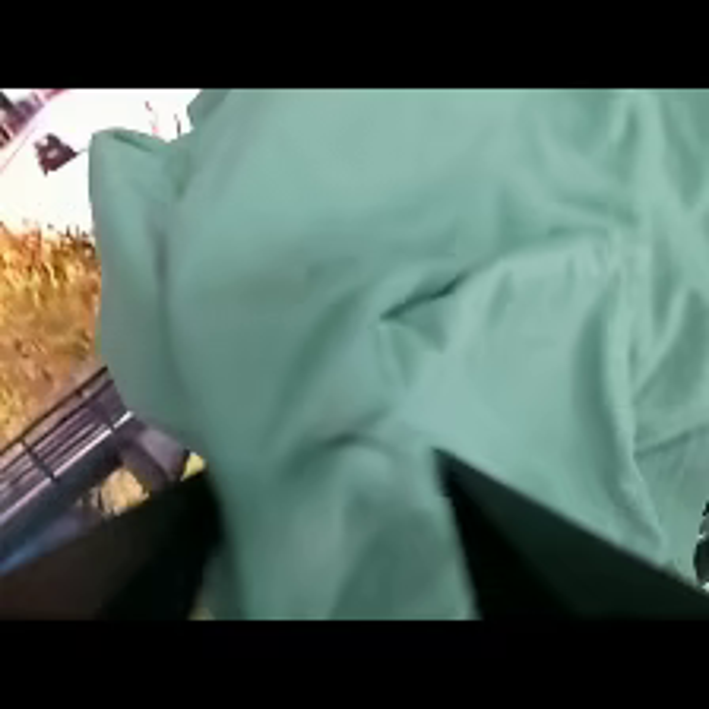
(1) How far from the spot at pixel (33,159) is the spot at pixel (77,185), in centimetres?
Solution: Around 2.0 cm
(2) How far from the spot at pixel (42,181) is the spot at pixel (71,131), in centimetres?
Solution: Around 2.4 cm
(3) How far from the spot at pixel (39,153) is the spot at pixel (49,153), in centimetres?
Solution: Around 0.4 cm
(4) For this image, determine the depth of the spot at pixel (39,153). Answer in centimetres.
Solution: Around 30.4 cm
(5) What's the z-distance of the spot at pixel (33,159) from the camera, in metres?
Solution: Around 0.306 m
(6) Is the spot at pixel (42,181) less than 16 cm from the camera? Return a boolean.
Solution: False
